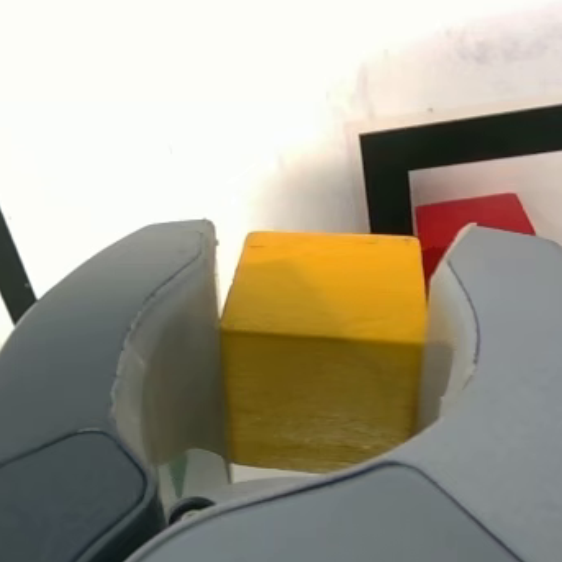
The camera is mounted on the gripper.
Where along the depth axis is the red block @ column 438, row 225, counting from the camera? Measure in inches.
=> 10.0
